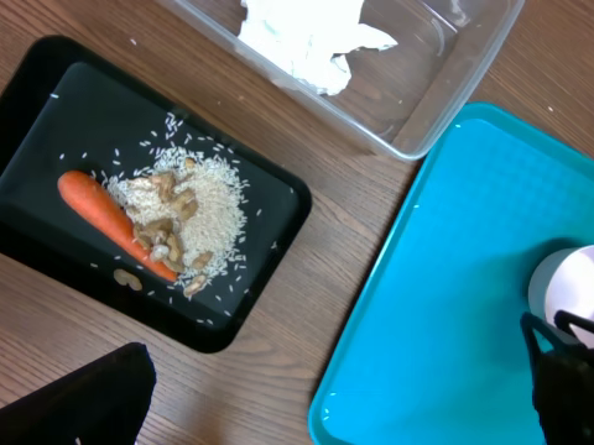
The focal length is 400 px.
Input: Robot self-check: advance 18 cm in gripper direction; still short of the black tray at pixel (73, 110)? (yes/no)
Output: Yes
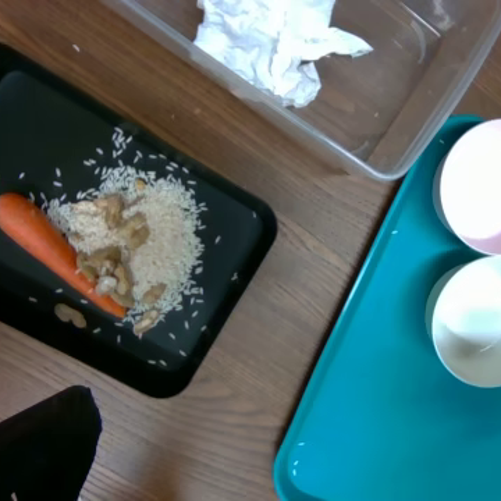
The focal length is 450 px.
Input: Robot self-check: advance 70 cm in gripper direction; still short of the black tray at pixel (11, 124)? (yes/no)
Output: No
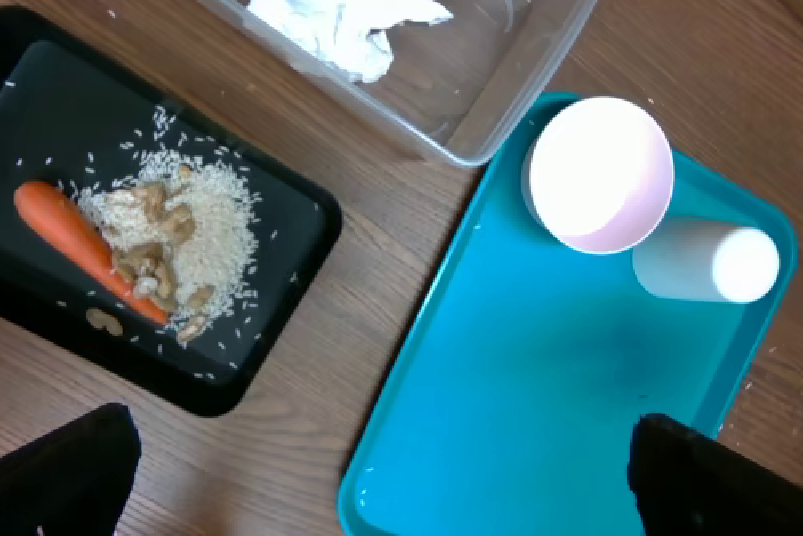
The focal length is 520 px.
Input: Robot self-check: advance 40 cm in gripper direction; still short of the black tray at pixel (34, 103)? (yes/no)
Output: No
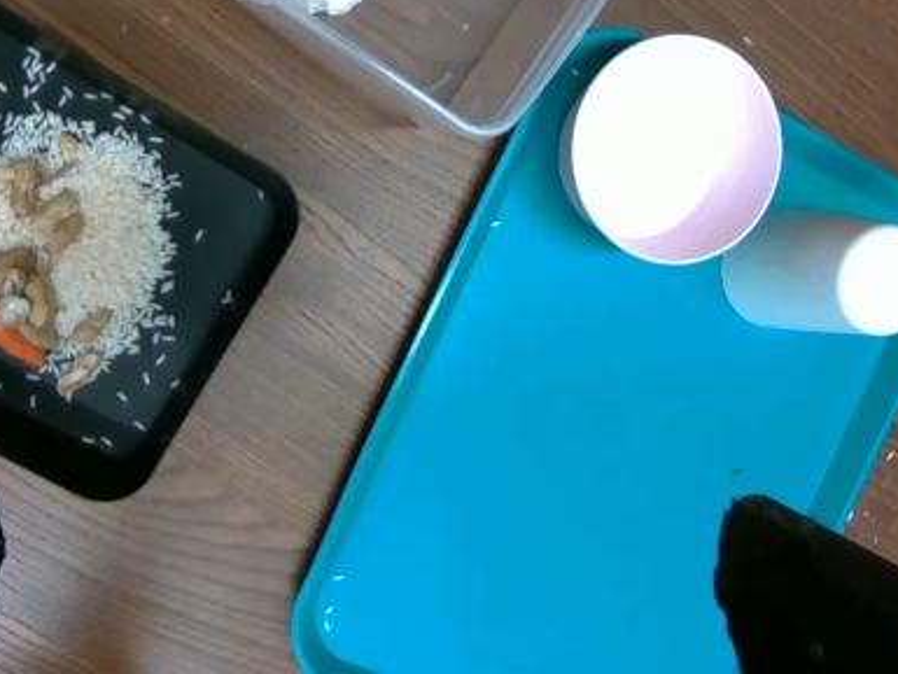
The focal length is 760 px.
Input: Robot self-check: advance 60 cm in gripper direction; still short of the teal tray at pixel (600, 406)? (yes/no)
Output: No
